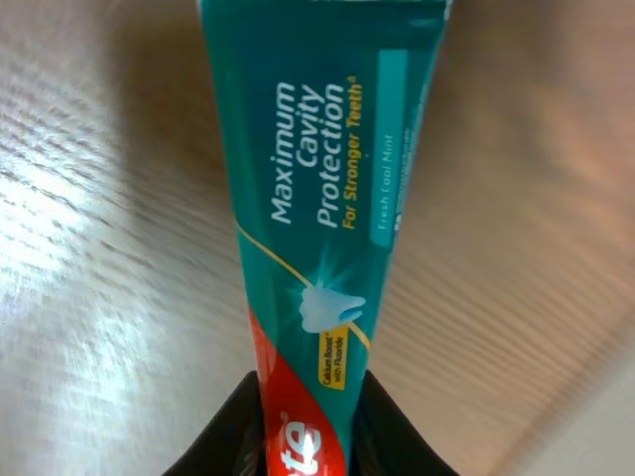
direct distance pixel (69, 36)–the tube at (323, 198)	68 mm
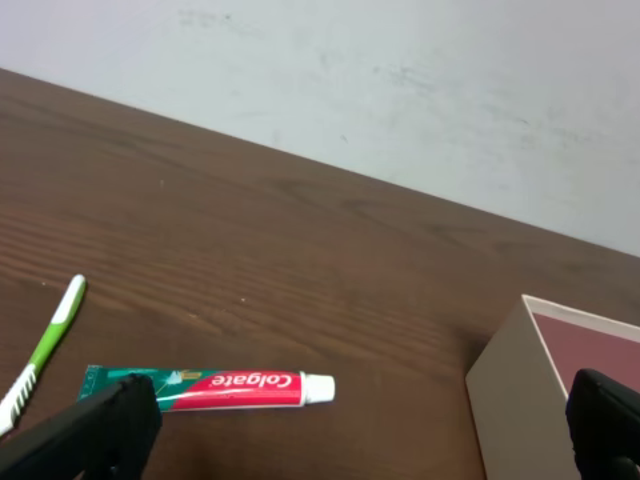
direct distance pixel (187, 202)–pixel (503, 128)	415 mm
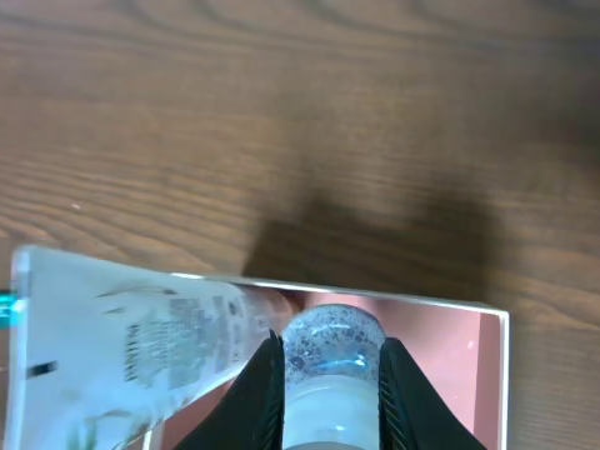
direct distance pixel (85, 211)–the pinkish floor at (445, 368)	342 mm
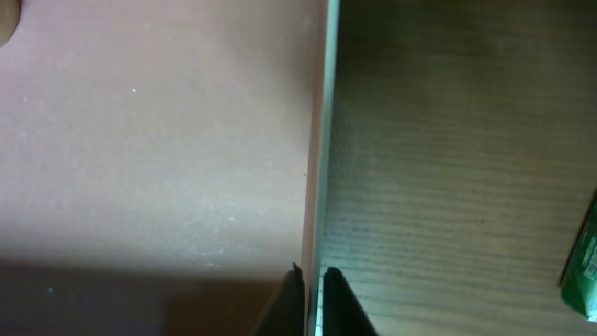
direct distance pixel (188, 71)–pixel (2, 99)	86 mm
